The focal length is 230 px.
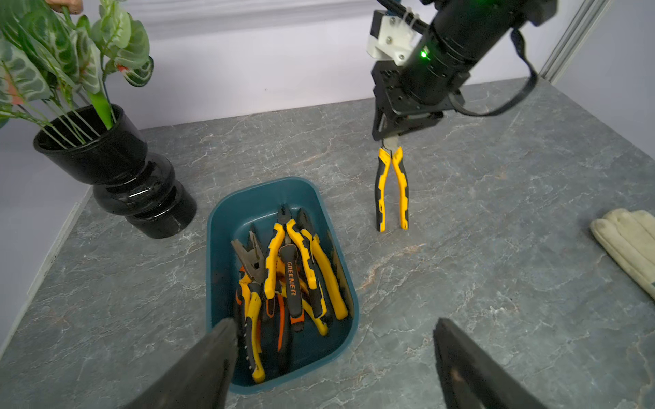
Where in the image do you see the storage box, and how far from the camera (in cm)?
(244, 213), 38.0 cm

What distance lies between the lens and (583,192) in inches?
15.96

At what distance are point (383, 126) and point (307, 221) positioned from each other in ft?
0.595

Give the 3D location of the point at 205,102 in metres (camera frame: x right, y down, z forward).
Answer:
(-0.308, -0.230, 0.569)

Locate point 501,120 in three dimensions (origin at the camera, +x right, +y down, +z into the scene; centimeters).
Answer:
(39.4, -17.5, 52.9)

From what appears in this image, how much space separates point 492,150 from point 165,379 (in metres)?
0.576

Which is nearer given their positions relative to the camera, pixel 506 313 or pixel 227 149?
pixel 506 313

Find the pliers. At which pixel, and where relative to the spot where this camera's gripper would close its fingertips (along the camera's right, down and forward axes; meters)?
(290, 276), offset (-0.049, 0.035, 0.183)

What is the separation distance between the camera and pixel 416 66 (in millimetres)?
221

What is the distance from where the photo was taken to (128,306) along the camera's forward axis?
330 mm

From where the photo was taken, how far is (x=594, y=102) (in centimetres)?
52.9

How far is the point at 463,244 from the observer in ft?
1.181

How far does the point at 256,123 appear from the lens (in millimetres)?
563

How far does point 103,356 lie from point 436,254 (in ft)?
1.551

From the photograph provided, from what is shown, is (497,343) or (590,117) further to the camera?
(590,117)

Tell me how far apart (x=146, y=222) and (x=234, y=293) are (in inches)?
7.25

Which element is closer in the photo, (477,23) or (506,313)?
(477,23)

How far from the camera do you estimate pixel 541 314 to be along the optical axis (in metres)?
0.301

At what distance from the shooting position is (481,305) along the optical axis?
31.0cm
